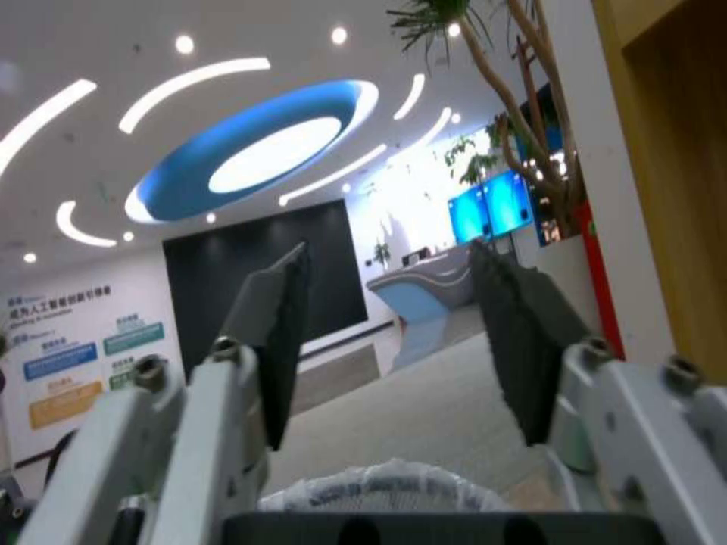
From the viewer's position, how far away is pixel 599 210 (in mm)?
1378

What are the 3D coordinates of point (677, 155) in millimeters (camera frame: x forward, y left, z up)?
(572, -497, 141)

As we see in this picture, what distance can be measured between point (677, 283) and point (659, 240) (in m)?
0.054

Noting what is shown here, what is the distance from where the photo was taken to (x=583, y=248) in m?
1.729

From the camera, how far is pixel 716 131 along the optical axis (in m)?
0.614

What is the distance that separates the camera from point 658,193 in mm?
550

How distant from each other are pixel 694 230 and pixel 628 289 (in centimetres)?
86.0

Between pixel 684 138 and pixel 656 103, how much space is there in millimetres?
70

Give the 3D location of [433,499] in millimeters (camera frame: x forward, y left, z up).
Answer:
(259, -49, -121)

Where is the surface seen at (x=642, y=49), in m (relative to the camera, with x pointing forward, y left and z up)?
(0.567, -0.438, 0.265)

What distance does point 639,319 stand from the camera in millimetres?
1271

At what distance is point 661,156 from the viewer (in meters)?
0.558

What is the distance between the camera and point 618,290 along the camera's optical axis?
1.340 m

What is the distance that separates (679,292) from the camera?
1.786 ft

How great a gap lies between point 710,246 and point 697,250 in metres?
0.035

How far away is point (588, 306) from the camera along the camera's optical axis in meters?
1.718
